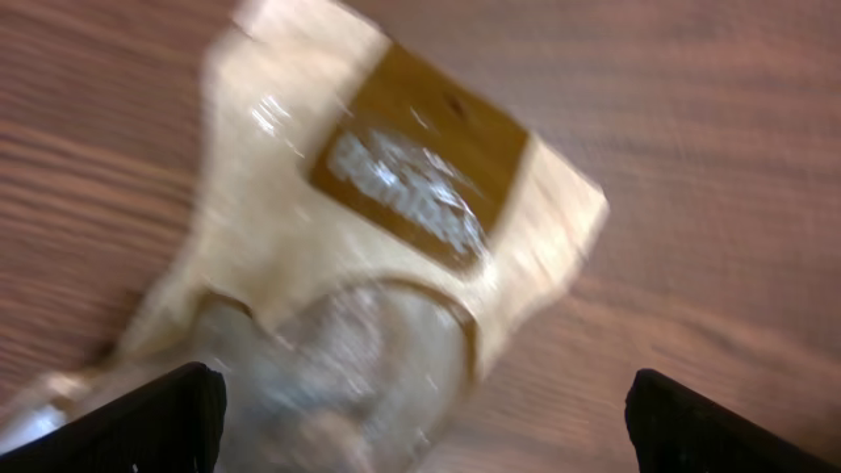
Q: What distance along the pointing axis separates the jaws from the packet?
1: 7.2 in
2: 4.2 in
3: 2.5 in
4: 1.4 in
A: 3
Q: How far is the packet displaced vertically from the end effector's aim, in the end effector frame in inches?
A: 0.6 in up
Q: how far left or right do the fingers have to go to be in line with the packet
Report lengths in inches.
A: 0.3 in to the left
